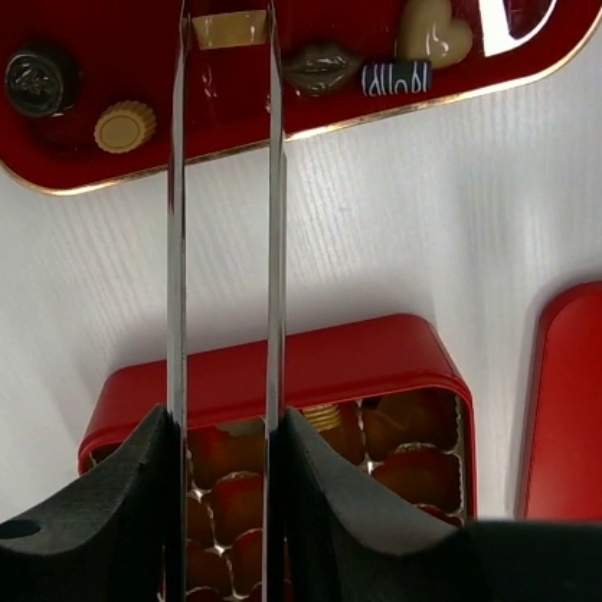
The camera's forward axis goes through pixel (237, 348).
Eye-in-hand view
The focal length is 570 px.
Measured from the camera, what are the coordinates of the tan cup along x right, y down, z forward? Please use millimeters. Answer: (-43, -88, 222)
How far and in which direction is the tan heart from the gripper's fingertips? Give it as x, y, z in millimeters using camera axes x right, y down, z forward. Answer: (77, -136, 58)
